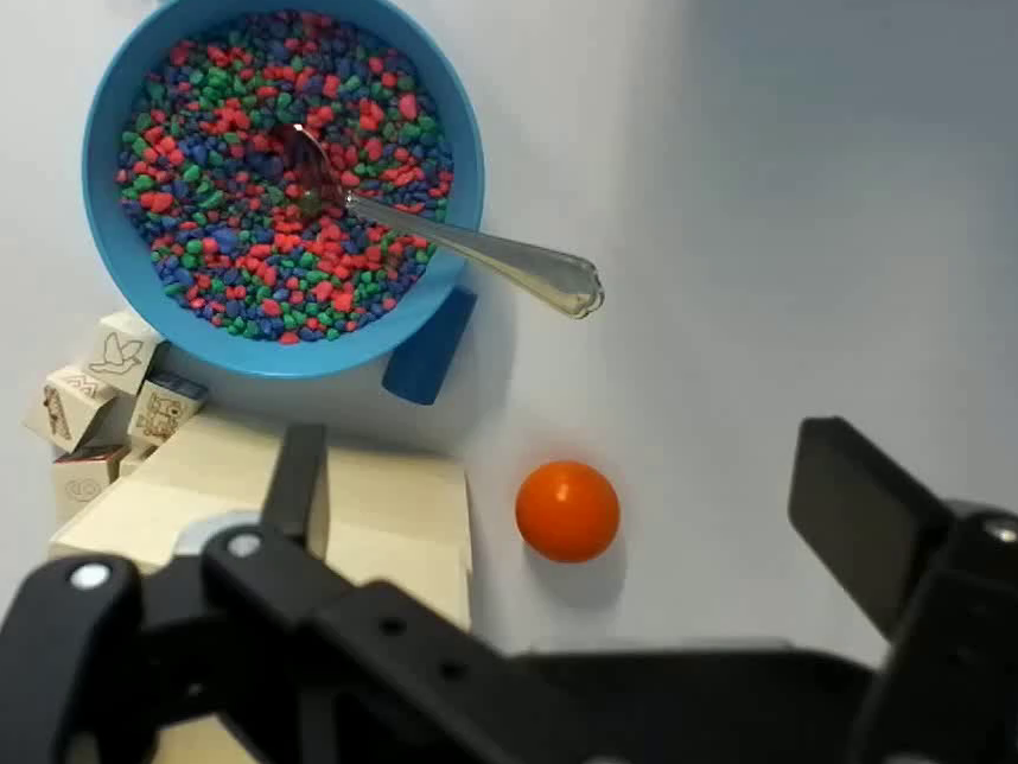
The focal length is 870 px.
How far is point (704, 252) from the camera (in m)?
0.443
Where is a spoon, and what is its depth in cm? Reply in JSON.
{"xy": [469, 243], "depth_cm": 35.4}
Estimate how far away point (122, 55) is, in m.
0.383
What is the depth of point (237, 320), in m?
0.419
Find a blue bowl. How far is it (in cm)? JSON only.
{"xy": [103, 171], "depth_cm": 39.9}
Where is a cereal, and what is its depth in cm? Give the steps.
Location: (214, 241)
Edges: (226, 24), (350, 331)
Span in the image = sqrt((350 - 226)**2 + (331 - 24)**2) = 331 px
Real span ~ 15.1 cm
Distance = focal length * real span / span in the image = 870 * 15.1 / 331 = 39.7 cm
